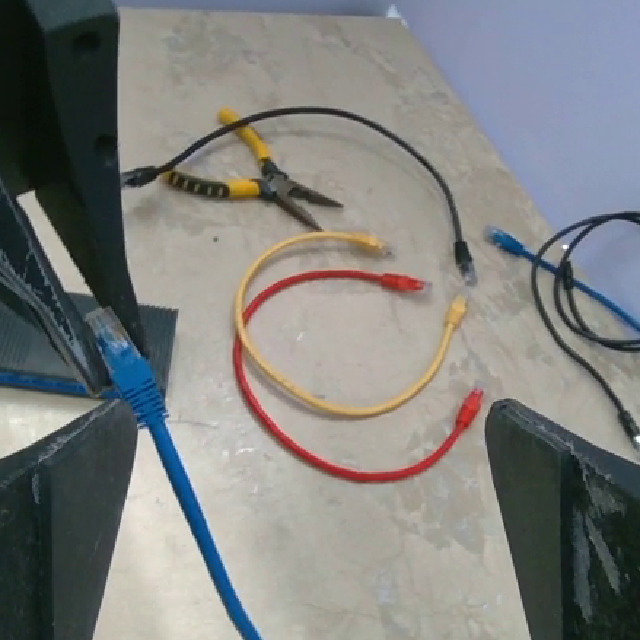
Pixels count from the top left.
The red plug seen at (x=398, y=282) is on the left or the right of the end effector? right
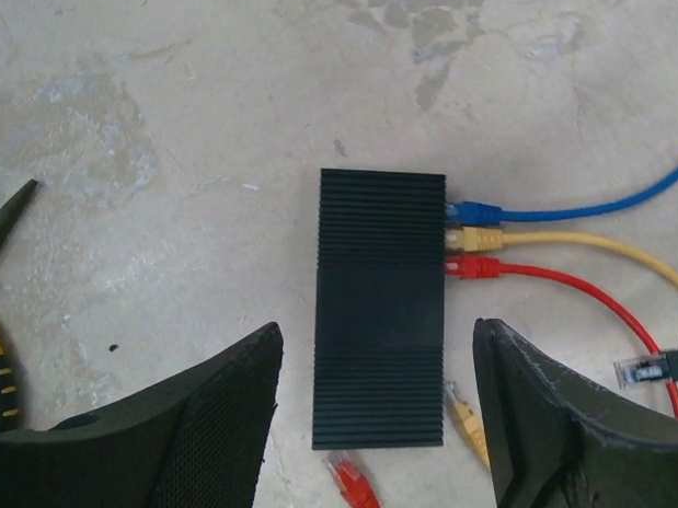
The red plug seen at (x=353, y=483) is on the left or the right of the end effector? left
